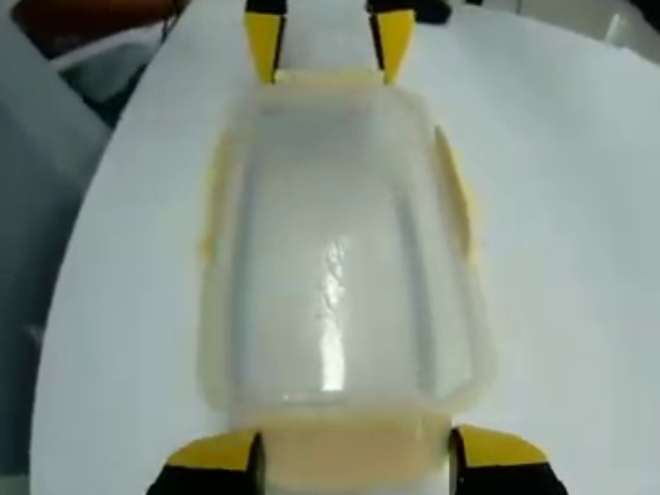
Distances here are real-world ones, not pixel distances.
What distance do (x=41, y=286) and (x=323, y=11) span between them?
1.294ft

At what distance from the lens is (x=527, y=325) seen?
215 mm

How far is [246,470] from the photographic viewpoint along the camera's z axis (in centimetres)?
8.2

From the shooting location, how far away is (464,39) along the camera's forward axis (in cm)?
37.7

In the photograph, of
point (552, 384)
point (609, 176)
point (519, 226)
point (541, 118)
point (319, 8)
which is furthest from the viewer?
point (319, 8)

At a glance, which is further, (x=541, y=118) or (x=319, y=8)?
(x=319, y=8)

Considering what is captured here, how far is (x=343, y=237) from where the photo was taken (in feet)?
0.643

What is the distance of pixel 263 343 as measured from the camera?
0.556 ft

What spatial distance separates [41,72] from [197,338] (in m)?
0.236

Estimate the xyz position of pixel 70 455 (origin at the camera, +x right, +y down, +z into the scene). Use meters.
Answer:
(-0.153, 0.120, 0.165)

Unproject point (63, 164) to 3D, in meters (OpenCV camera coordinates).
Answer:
(-0.207, -0.063, 0.244)

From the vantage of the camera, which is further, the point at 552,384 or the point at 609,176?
the point at 609,176

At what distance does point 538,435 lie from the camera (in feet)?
0.595

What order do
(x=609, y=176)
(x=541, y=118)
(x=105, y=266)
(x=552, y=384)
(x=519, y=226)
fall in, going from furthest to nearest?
(x=541, y=118), (x=609, y=176), (x=519, y=226), (x=105, y=266), (x=552, y=384)

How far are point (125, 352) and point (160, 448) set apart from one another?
59 mm

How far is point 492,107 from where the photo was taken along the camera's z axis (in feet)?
1.035

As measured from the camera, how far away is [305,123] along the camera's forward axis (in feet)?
0.736

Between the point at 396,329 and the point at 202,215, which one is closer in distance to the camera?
the point at 396,329

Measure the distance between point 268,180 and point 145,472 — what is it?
181mm

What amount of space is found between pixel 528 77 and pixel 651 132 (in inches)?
7.05

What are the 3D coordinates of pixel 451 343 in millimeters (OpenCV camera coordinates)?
(59, 47, 180)

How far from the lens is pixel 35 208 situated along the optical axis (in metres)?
0.219

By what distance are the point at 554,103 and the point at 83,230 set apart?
436 millimetres
